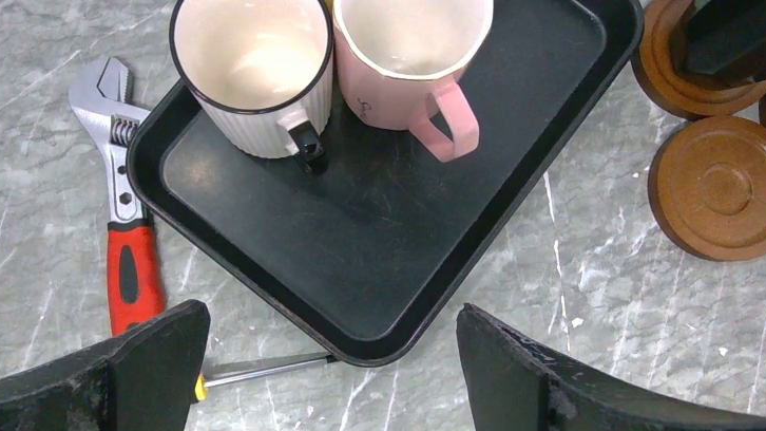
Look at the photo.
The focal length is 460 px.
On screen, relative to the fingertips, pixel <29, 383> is lower.
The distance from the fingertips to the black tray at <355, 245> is 0.187 m.
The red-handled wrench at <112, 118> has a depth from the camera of 0.323 m.
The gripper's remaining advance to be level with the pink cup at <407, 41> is 0.187 m.
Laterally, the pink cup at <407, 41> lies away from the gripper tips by 0.039 m right.
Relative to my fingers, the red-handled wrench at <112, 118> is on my left.
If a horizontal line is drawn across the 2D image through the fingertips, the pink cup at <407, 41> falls above it.
